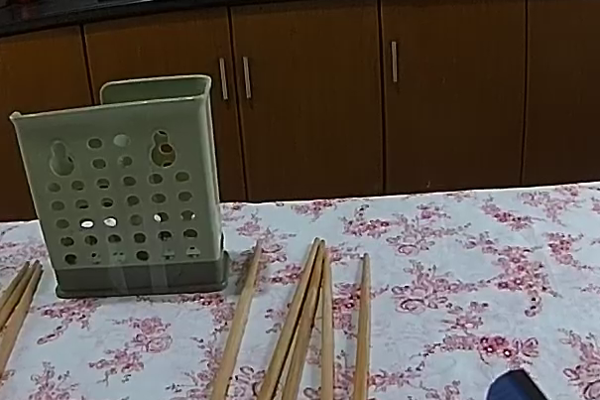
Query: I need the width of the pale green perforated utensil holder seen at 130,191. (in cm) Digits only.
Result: 13.0
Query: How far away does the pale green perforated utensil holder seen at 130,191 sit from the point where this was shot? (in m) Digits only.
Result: 0.405
